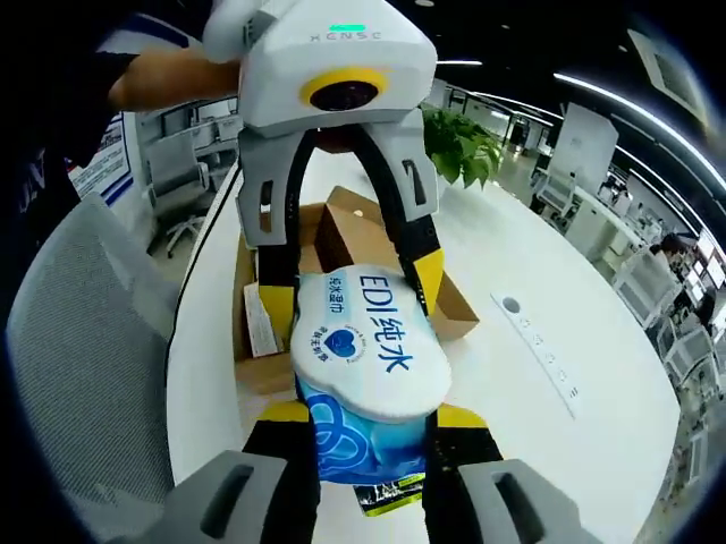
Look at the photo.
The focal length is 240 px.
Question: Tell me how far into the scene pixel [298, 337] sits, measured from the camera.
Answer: 4.0 inches

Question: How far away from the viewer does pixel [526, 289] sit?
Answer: 17.8 inches

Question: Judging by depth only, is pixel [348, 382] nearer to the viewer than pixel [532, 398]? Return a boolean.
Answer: true

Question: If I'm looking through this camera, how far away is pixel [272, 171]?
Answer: 3.9 inches

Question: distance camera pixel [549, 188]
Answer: 89.5 inches

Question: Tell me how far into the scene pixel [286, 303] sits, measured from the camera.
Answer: 5.0 inches

